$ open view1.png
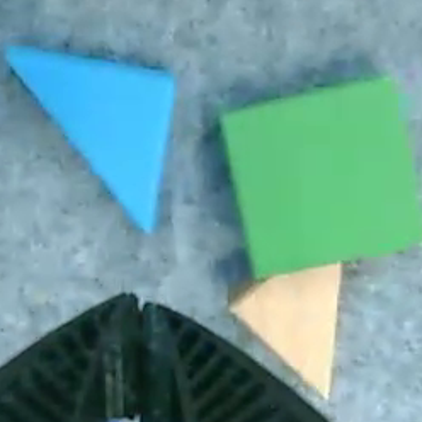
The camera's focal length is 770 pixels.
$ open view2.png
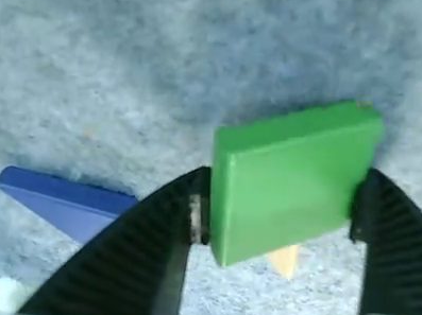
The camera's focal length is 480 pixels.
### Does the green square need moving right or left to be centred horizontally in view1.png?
Left

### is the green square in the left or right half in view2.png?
Right

